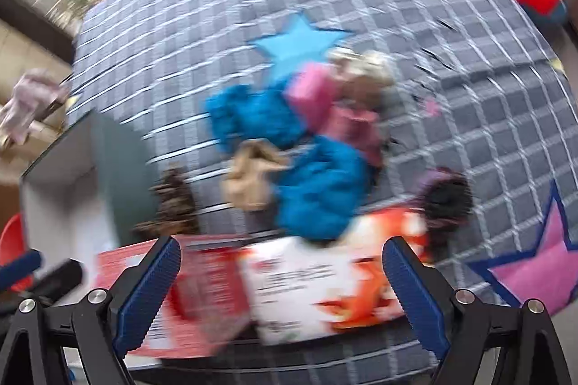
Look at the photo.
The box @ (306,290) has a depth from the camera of 0.203 meters.
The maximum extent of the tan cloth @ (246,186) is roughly 0.065 meters.
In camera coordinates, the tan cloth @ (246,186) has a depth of 0.238 meters.
